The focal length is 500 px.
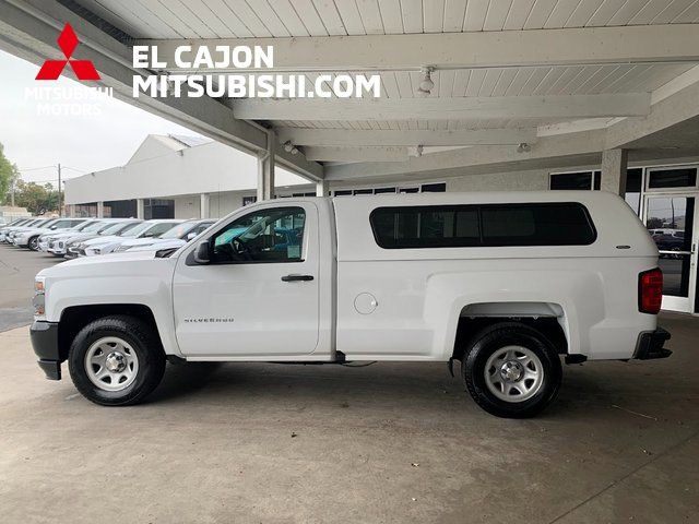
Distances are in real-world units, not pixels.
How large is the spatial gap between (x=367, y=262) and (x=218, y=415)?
195 centimetres

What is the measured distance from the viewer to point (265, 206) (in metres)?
4.81

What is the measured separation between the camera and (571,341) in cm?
438

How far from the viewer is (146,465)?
11.8 ft

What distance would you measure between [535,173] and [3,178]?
63.1m

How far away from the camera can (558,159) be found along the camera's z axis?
1056 cm

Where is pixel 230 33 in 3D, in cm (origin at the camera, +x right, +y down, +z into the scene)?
(-136, -263, 573)

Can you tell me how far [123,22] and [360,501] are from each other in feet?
17.9

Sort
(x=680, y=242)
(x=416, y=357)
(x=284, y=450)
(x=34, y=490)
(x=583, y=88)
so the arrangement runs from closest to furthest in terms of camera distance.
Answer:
(x=34, y=490), (x=284, y=450), (x=416, y=357), (x=583, y=88), (x=680, y=242)

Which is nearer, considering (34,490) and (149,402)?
(34,490)

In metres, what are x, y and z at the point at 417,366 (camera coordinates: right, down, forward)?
(0.85, 1.30, 6.23)

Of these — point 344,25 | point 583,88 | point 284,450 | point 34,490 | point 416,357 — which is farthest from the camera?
point 583,88

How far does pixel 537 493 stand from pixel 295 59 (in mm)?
4978

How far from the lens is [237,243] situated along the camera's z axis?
4.75 meters

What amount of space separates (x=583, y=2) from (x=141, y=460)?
5.55m

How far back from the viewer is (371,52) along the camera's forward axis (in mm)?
5613

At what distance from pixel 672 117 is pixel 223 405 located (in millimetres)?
6985

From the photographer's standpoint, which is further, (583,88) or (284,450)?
(583,88)

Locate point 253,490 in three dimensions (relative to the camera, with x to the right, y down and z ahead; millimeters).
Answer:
(-630, 1508, 3285)

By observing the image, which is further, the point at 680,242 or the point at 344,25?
the point at 680,242

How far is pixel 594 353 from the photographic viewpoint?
4395 mm

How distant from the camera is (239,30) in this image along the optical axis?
5625 millimetres

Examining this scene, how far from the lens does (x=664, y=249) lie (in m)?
10.3
